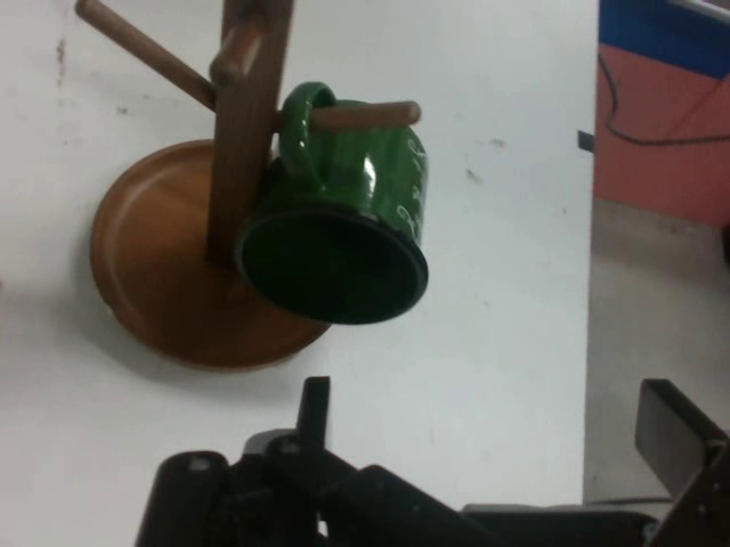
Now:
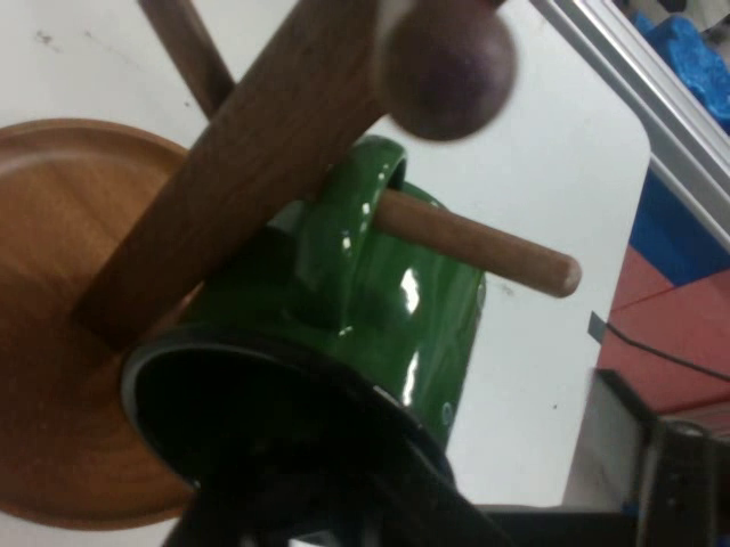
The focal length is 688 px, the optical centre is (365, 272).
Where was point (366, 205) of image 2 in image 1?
[303, 121]
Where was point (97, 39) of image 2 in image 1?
[153, 95]
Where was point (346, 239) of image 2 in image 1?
[301, 142]
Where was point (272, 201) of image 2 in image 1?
[260, 138]
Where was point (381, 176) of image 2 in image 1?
[307, 102]
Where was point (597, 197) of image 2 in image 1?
[557, 44]
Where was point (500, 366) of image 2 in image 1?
[507, 199]
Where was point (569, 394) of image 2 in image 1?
[573, 200]
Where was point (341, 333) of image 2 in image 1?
[323, 189]
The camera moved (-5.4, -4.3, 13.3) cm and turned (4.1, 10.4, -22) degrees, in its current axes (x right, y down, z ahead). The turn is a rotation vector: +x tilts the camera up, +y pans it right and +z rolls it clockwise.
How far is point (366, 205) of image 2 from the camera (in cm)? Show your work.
Match in image 1: (303, 121)
Lens distortion: small
With the camera's turn undone = (303, 121) rotated by (-4.1, -10.4, 22) degrees = (232, 131)
Disparity in x = 232 - 366 = -134 px
Pixels from centre = 232 - 365 = -133 px
Depth = (focal length × move right - pixels from centre × move ahead) / disparity = (688 × (-5.4) - (-133) × 13.3) / (-134) = (-3715.2 - (-1768.9)) / (-134) = -1946.3 / (-134) = 14.5 cm
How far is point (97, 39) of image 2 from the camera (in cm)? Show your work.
Match in image 1: (153, 95)
Lens distortion: small
With the camera's turn undone = (153, 95) rotated by (-4.1, -10.4, 22) degrees = (95, 42)
Disparity in y = 42 - 39 = 3 px, too small to triangulate
Depth ≈ 30.2 cm
